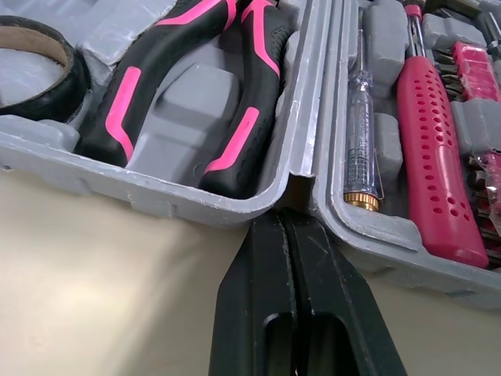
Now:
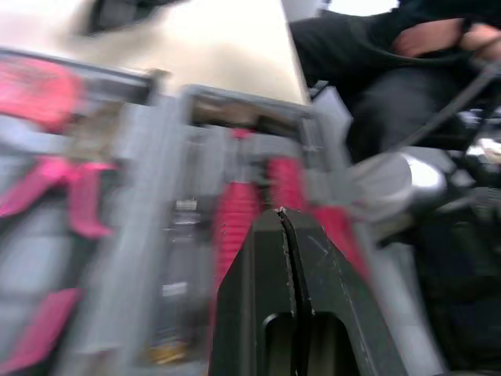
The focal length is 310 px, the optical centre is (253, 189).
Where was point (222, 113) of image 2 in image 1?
out of view
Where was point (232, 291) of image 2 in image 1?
on the gripper
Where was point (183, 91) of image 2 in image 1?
out of view
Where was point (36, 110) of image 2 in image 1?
out of view
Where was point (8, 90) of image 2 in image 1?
out of view
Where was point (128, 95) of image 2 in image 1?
out of view
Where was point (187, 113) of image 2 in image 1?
out of view
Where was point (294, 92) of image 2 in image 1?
out of view
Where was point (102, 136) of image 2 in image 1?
out of view
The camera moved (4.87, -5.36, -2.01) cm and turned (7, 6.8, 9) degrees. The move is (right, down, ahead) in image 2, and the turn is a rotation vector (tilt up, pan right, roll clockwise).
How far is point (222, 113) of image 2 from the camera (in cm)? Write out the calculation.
Match in image 1: out of view, so can't triangulate
Estimated depth ≈ 22.9 cm
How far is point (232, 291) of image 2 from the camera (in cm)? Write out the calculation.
Match in image 1: it moves with the camera, so can't triangulate
Estimated depth ≈ 6.1 cm
